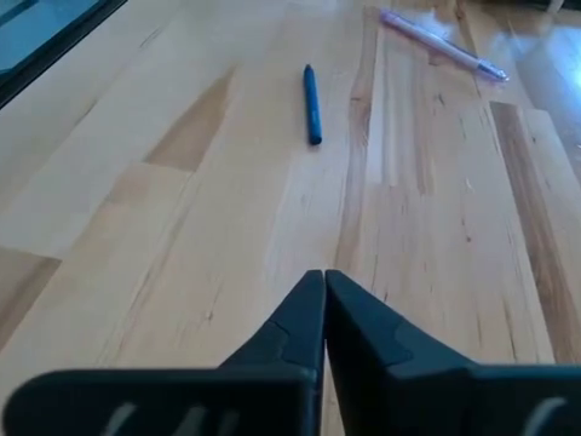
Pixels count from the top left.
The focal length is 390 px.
### Along the viewing direction, how far away is the point at x=239, y=162 (centimetres)?
22.3 cm

### I'd like to know the distance between the point at x=180, y=359 and the point at x=149, y=89. Measure in centimetres.
18.7 cm

### Distance of the point at x=149, y=89 from the lens (centimetres)?
26.2 cm

### Say whether the point at x=541, y=64 sits closer to the lens than the point at x=511, y=235 does.
no

### Is the point at x=180, y=359 farther from the camera than the point at x=247, y=57?
no

